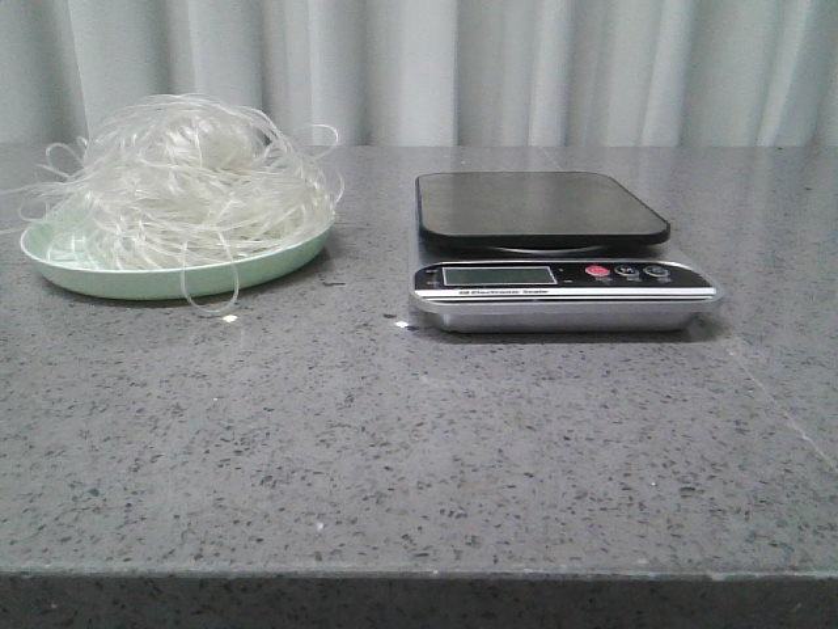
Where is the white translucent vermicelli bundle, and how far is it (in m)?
(178, 181), 0.343 m
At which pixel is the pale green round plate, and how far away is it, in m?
(151, 258), 0.343 m
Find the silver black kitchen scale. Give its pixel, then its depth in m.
(537, 253), 0.343 m
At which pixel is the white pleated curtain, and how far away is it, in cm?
(386, 74), 80.4 cm
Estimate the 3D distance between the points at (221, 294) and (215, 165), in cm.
8.4
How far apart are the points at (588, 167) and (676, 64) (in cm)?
15.7
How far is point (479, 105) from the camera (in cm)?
82.3
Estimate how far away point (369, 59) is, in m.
0.801
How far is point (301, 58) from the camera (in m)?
0.786
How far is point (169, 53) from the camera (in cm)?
79.2
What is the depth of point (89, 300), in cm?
33.9
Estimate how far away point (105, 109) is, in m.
0.752
